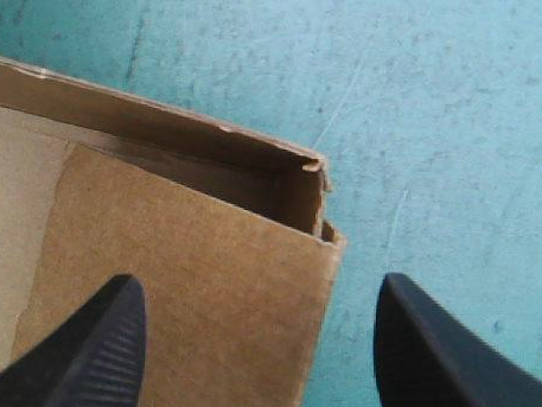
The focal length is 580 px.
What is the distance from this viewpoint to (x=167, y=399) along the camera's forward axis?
0.16 m

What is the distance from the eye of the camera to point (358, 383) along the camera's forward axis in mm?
253

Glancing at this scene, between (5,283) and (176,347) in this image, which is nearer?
(176,347)

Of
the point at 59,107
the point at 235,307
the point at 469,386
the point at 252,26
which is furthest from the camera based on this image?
the point at 252,26

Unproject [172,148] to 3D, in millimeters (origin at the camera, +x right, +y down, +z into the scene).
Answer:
(-38, -21, 222)

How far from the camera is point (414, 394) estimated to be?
100mm

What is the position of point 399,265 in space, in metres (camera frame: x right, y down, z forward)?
(0.053, 0.025, 0.249)

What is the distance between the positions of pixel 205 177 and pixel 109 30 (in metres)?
0.07

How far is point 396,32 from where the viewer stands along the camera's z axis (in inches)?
9.30

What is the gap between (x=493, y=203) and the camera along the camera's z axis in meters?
0.25

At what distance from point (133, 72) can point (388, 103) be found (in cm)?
10.4

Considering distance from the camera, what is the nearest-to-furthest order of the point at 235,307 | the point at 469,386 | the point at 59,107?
1. the point at 469,386
2. the point at 235,307
3. the point at 59,107

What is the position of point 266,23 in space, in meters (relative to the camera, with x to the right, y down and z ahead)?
(-0.002, -0.073, 0.232)

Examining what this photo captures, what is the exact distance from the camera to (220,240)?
15.1cm

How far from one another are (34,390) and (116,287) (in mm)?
33

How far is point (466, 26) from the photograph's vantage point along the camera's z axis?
23.8 centimetres

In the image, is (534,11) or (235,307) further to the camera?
(534,11)

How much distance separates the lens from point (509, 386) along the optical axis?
0.08 m

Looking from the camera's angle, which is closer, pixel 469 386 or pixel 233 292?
pixel 469 386

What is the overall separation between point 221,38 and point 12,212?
0.11 m

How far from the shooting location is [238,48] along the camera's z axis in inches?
9.15

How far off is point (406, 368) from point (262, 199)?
0.14 m
